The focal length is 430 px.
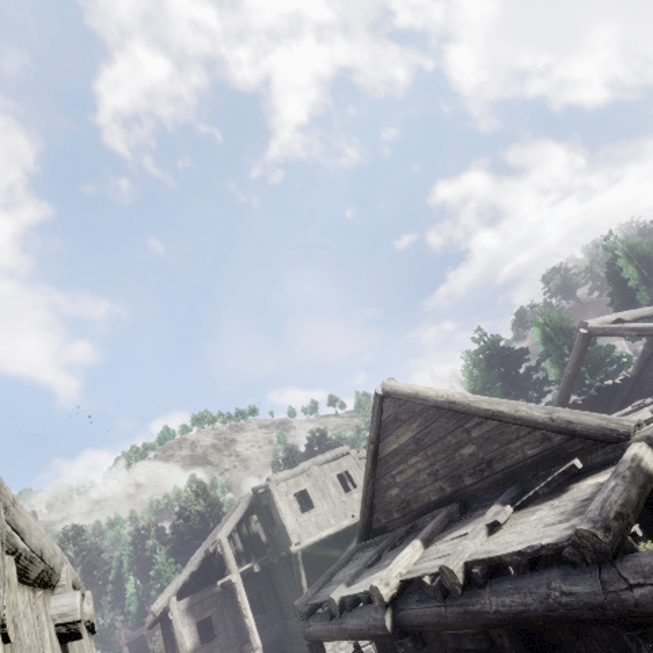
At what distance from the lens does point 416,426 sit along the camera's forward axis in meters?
9.86

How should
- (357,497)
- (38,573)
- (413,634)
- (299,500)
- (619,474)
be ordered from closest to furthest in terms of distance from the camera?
(38,573), (619,474), (413,634), (357,497), (299,500)

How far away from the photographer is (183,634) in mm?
18310

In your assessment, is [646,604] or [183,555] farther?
[183,555]

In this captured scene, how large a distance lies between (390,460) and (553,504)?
4857 mm

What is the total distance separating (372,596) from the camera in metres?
7.64

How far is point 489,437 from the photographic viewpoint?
27.1 ft

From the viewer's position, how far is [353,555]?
39.5ft

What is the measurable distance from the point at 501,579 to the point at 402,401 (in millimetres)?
4620

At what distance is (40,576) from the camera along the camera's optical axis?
84.9 inches

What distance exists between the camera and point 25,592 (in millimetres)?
1900

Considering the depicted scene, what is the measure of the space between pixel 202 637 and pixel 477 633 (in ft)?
64.9

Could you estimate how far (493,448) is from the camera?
27.0ft

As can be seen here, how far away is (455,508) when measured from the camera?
8.83 m

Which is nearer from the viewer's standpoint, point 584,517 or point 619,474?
point 584,517

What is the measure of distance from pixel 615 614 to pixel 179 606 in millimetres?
19798

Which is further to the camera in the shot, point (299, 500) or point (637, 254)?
point (637, 254)

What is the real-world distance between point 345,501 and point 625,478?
15708 millimetres

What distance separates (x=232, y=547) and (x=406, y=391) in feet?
67.6

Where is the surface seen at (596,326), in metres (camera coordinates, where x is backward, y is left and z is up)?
(-15.42, -9.13, -0.08)

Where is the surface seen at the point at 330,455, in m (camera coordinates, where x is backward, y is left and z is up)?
(-20.71, -0.13, -6.29)

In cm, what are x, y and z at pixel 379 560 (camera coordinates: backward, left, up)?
(-978, -117, -535)

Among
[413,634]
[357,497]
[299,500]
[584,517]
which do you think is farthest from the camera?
[299,500]
